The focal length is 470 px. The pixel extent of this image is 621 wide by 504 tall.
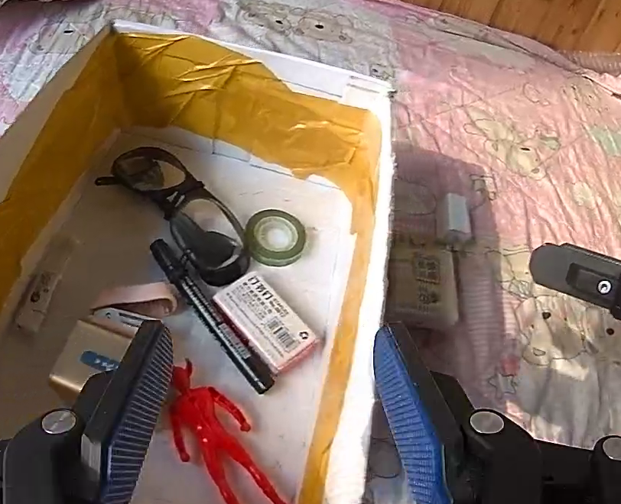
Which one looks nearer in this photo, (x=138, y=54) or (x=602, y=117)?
(x=138, y=54)

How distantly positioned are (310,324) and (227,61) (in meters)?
0.206

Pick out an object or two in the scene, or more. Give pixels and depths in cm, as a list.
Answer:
- white yellow-lined cardboard box (380, 242): 24.5 cm

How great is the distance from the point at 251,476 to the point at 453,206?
279mm

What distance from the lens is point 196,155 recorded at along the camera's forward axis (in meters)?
0.405

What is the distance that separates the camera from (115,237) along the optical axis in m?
0.340

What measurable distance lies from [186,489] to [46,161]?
238mm

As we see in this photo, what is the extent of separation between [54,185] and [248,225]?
0.154 metres

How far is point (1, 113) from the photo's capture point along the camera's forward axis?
385 millimetres

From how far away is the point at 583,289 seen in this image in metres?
0.172

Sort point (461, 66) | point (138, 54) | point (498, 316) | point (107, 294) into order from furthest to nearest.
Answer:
point (461, 66) > point (498, 316) > point (138, 54) > point (107, 294)

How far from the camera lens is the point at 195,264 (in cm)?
33.1

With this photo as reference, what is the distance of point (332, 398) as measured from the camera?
0.892 feet

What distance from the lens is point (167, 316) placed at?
0.317 m

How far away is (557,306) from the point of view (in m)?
0.406

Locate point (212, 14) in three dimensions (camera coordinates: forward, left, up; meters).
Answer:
(0.547, 0.124, 0.308)

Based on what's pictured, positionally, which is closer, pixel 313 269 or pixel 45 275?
pixel 45 275

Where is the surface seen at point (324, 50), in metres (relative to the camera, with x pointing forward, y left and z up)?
(0.552, -0.021, 0.253)
